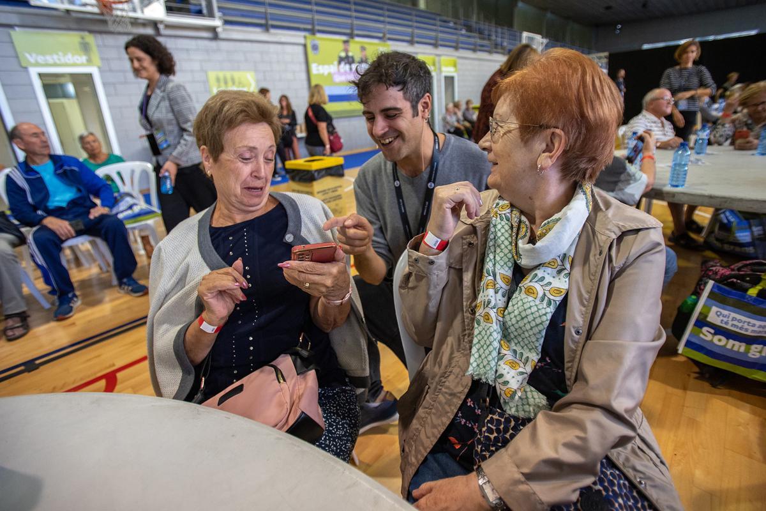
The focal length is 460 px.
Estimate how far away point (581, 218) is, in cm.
80.9
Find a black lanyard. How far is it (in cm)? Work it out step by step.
Pixel: (424, 200)
Endpoints: (407, 240), (436, 134)
Size in pixels = √((436 - 407)² + (240 - 134)²) = 110 px
Real size ≈ 33.5 cm
Distance = focal length × real size / size in pixels = 460 × 33.5 / 110 = 140.1 cm
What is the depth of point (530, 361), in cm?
85.5
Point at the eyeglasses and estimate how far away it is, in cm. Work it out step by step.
Pixel: (502, 122)
Endpoints: (489, 126), (553, 126)
Size in pixels = 553 - 489 = 64 px
Real size ≈ 12.2 cm
Distance = focal length × real size / size in pixels = 460 × 12.2 / 64 = 87.7 cm
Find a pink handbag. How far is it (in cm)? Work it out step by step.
Pixel: (276, 395)
Endpoints: (200, 388), (318, 400)
Size in pixels = √((318 - 200)² + (400 - 388)²) = 119 px
Real size ≈ 24.9 cm
Distance = focal length × real size / size in pixels = 460 × 24.9 / 119 = 96.3 cm
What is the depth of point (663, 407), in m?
1.497
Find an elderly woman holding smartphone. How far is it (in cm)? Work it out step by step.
Pixel: (254, 277)
Endpoints: (211, 99), (318, 446)
Size in pixels = √((318 - 211)² + (446 - 99)²) = 363 px
Real size ≈ 87.6 cm
Distance = focal length × real size / size in pixels = 460 × 87.6 / 363 = 111.0 cm
